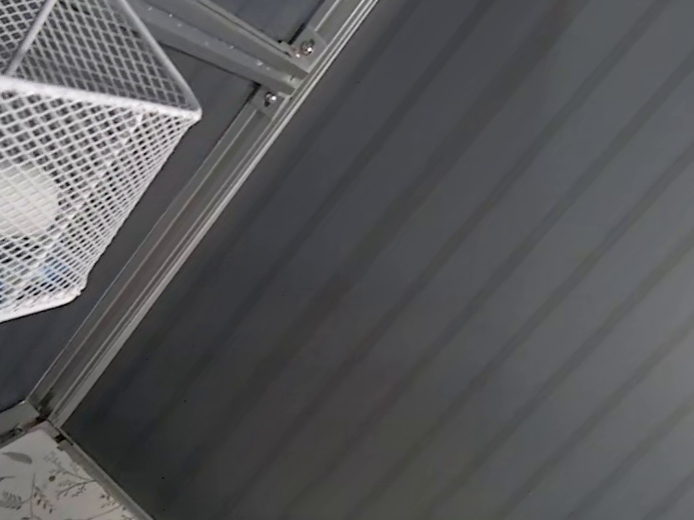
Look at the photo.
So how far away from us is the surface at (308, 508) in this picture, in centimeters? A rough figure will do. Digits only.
77

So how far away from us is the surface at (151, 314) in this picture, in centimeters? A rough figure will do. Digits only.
79

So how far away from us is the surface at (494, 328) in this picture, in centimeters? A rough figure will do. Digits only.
70

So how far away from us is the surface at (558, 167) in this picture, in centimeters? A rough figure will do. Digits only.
66

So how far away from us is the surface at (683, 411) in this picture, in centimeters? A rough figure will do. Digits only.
65

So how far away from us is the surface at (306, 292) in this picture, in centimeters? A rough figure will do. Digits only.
74

